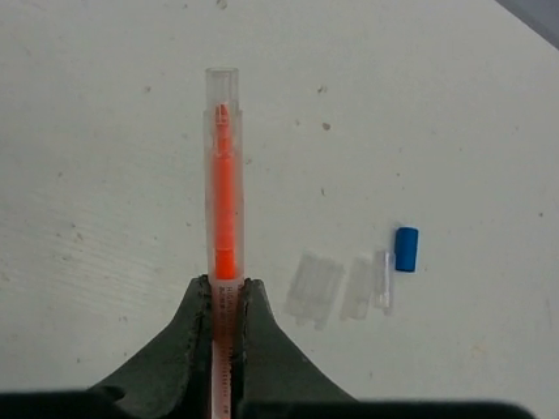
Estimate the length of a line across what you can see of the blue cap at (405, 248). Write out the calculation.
Real span ≈ 3.1 cm
Endpoints: (404, 270), (407, 227)
Apparent span = sqrt((407 - 404)^2 + (270 - 227)^2) = 43 px
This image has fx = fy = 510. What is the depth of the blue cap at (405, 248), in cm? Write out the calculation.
Distance = focal length * real span / apparent span = 510 * 3.1 / 43 = 36.8 cm
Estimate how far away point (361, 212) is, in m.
0.36
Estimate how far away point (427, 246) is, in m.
0.39
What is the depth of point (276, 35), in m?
0.35
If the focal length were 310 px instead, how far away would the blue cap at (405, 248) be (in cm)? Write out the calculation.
Distance = focal length * real span / apparent span = 310 * 3.1 / 43 = 22.3 cm
